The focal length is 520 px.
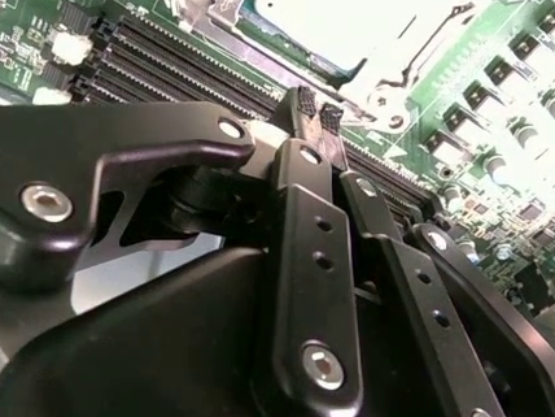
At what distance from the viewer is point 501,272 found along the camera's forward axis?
0.773 feet

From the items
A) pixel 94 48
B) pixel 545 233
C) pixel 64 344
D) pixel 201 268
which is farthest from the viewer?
pixel 545 233

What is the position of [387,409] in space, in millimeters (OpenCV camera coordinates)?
(17, 31, 79)

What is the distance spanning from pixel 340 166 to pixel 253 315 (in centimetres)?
7.0

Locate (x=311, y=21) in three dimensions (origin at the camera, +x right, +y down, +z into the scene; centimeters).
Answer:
(1.0, -5.6, 16.0)

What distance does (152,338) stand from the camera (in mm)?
68

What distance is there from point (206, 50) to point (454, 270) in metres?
0.105

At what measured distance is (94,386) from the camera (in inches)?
2.30

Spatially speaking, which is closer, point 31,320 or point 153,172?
point 31,320

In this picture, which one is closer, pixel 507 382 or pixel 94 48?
pixel 507 382

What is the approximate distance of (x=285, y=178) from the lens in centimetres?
11.4

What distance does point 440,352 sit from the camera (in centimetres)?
8.5

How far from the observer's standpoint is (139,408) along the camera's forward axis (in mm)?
59

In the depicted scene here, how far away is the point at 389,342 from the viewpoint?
0.306ft

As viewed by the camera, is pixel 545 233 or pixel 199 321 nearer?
pixel 199 321

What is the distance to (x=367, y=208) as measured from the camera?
128 millimetres

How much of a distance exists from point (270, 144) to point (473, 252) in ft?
0.413

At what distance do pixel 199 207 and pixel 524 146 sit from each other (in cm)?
12.9

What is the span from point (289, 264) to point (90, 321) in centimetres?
3.3

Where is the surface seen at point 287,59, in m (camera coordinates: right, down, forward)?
(0.003, -0.049, 0.173)

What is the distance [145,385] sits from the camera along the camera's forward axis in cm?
6.2

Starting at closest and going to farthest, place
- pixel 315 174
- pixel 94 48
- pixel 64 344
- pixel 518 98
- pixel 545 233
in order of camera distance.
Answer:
pixel 64 344, pixel 315 174, pixel 94 48, pixel 518 98, pixel 545 233

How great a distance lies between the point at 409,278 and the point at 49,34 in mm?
138
